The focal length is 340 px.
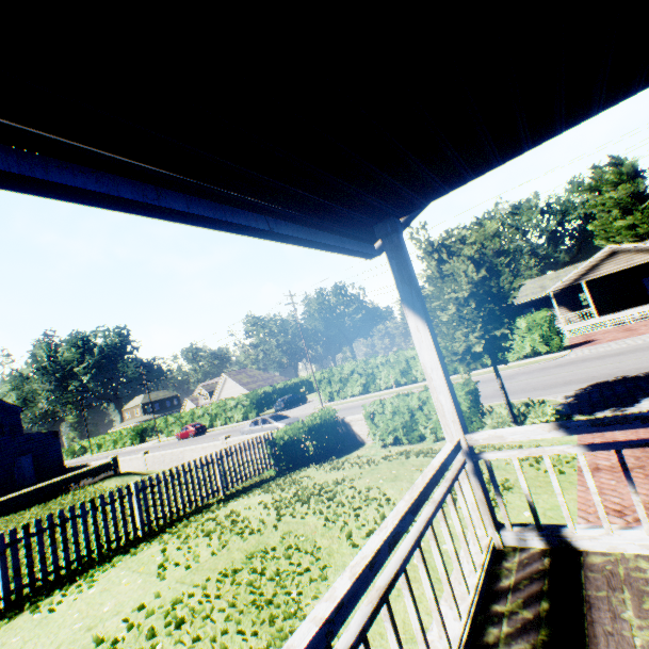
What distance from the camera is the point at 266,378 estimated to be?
6210 centimetres

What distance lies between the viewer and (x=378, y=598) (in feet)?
6.02

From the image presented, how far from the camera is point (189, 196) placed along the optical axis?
228 cm

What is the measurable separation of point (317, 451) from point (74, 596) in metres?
9.39

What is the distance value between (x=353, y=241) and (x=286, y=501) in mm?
6351

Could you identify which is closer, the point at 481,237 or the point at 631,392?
the point at 481,237

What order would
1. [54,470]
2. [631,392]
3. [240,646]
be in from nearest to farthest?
[240,646] < [631,392] < [54,470]

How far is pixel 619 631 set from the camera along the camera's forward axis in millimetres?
2177

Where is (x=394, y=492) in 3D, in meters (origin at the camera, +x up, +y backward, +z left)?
(-3.28, -6.63, -1.37)

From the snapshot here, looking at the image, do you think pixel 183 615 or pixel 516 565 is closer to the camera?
pixel 516 565

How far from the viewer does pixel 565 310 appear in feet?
115

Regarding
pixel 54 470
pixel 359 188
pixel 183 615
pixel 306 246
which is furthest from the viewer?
pixel 54 470

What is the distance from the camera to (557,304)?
3548 centimetres

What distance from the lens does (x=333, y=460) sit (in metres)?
11.6

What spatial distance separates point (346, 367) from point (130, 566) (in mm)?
27633

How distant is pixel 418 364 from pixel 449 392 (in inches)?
1069

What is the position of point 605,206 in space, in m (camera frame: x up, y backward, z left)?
(22.15, -64.02, -52.68)

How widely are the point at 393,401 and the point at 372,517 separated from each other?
285 inches

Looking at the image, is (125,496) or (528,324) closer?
(125,496)

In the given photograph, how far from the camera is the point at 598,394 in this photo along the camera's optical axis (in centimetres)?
1188

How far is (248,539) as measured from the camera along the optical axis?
5973 mm

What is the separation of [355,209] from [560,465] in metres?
7.12

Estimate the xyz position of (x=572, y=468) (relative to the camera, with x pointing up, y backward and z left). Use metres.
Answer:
(-2.83, -6.70, -4.88)
